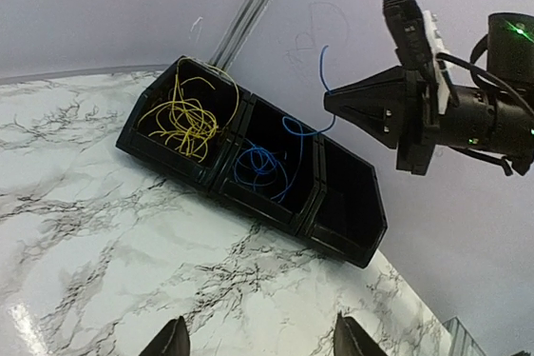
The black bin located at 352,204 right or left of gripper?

right

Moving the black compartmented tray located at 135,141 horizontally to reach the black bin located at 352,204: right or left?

right

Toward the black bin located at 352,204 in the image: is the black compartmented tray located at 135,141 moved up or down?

down

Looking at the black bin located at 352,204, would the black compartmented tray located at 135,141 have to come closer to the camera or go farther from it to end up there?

farther

